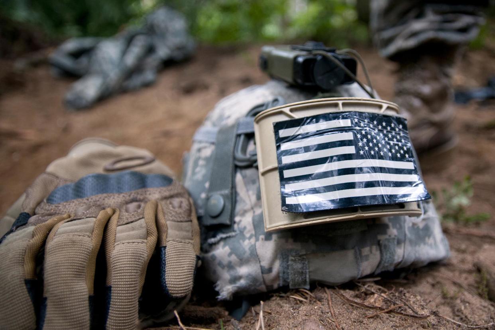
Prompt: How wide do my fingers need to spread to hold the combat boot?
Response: 9.1 cm.

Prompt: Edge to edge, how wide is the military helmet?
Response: 23.0 cm.

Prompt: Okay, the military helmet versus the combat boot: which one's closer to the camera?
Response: The military helmet.

